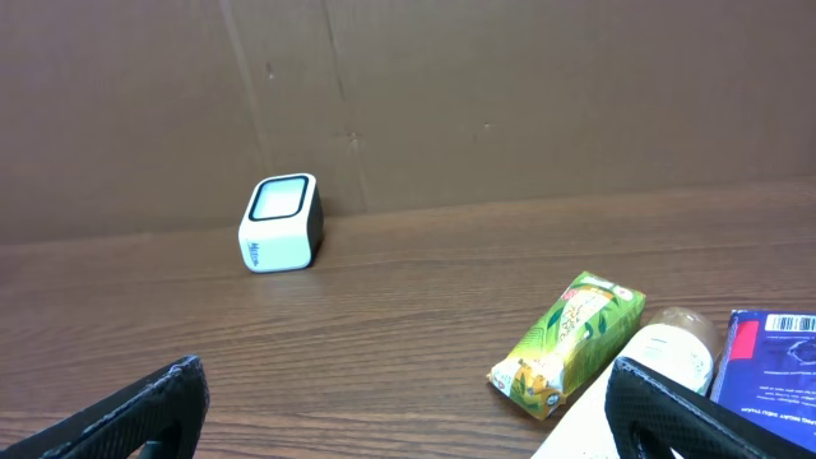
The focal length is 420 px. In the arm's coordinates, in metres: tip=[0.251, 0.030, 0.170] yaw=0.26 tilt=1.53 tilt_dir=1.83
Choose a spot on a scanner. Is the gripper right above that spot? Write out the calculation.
Scanner: at (279, 223)
Spot straight below the gripper: below the image
Offset right in the image ≈ -0.174 m
Offset up in the image ≈ 0.385 m
Image right, in the arm's axes = (cos(yaw), sin(yaw)) = (cos(0.26), sin(0.26)) = (0.966, 0.257)
Image up, in the arm's axes = (-sin(yaw), cos(yaw)) = (-0.257, 0.966)
Move = offset right × image right + offset up × image up = -0.174 × (0.966, 0.257) + 0.385 × (-0.257, 0.966) = (-0.267, 0.327) m
New position = tip + move = (0.251, 0.030) + (-0.267, 0.327) = (-0.016, 0.357) m
Distance to move = √((-0.267)² + 0.327²) = 0.422 m
Lined up (within 0.02 m)? 0.422 ≥ 0.02, so no
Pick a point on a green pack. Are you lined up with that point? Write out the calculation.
Green pack: at (570, 341)
Spot straight below the gripper: below the image
Offset right in the image ≈ 0.094 m
Offset up in the image ≈ 0.149 m
Image right, in the arm's axes = (cos(yaw), sin(yaw)) = (cos(0.26), sin(0.26)) = (0.966, 0.257)
Image up, in the arm's axes = (-sin(yaw), cos(yaw)) = (-0.257, 0.966)
Move = offset right × image right + offset up × image up = 0.094 × (0.966, 0.257) + 0.149 × (-0.257, 0.966) = (0.053, 0.168) m
New position = tip + move = (0.251, 0.030) + (0.053, 0.168) = (0.304, 0.198) m
Distance to move = √(0.053² + 0.168²) = 0.176 m
Lined up (within 0.02 m)? 0.176 ≥ 0.02, so no
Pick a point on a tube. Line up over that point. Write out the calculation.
Tube: at (670, 357)
Spot straight below the gripper: below the image
Offset right in the image ≈ 0.148 m
Offset up in the image ≈ 0.125 m
Image right, in the arm's axes = (cos(yaw), sin(yaw)) = (cos(0.26), sin(0.26)) = (0.966, 0.257)
Image up, in the arm's axes = (-sin(yaw), cos(yaw)) = (-0.257, 0.966)
Move = offset right × image right + offset up × image up = 0.148 × (0.966, 0.257) + 0.125 × (-0.257, 0.966) = (0.111, 0.159) m
New position = tip + move = (0.251, 0.030) + (0.111, 0.159) = (0.362, 0.189) m
Distance to move = √(0.111² + 0.159²) = 0.194 m
Already lined up (within 0.02 m)? 0.194 ≥ 0.02, so no
